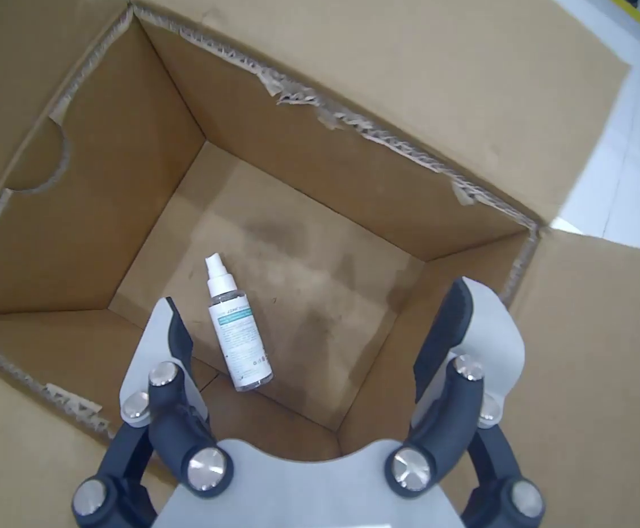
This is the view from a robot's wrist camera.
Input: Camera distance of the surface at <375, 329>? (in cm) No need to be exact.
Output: ~31 cm
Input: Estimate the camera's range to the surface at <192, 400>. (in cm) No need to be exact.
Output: ~8 cm
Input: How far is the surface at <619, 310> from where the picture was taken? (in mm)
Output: ~137 mm
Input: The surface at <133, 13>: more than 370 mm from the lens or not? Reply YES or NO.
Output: NO
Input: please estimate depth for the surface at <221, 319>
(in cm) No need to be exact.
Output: ~26 cm
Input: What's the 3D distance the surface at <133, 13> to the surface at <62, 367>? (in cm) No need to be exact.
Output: ~24 cm
